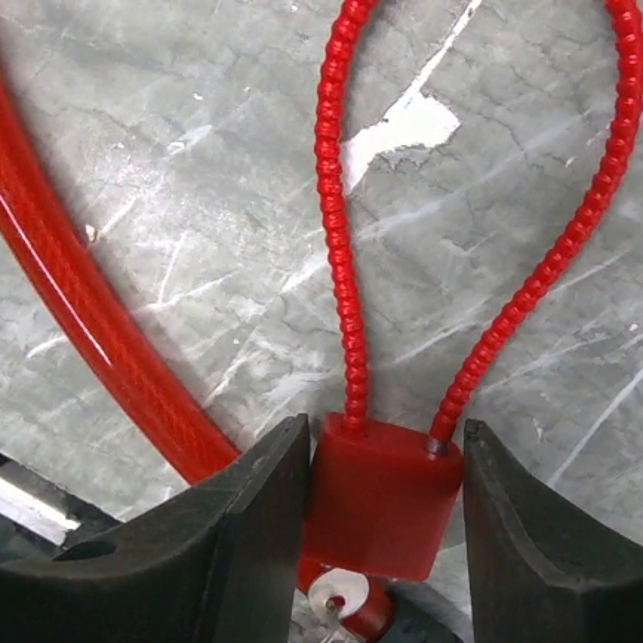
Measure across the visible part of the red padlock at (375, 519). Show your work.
Physical span ≈ 3.3 cm
Endpoints: (363, 572), (397, 427)
Span in pixels = √((397 - 363)² + (572 - 427)²) = 149 px
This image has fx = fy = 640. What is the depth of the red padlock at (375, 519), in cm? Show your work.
Depth = focal length · physical span / span in pixels = 640 · 3.3 / 149 = 14.2 cm
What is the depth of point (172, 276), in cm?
14.5
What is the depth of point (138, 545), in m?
0.074
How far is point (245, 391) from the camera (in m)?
0.155
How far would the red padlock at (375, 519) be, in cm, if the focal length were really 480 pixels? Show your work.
Depth = focal length · physical span / span in pixels = 480 · 3.3 / 149 = 10.6 cm
